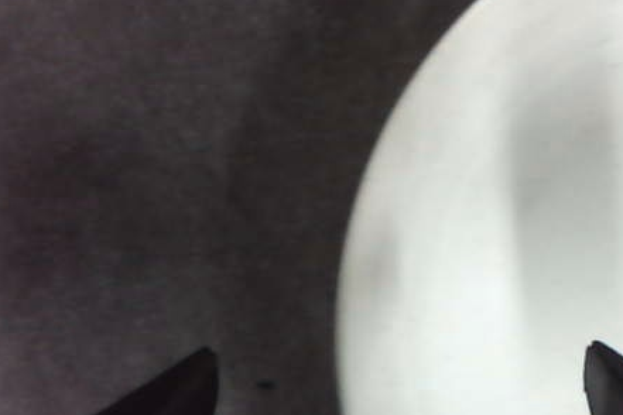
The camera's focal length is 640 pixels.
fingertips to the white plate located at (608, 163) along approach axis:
5.9 cm
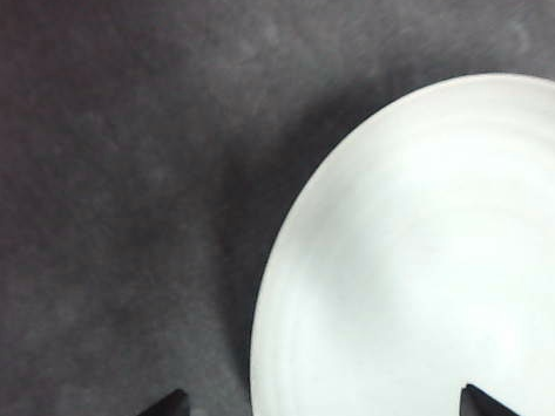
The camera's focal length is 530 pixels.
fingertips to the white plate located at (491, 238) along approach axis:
11.4 cm
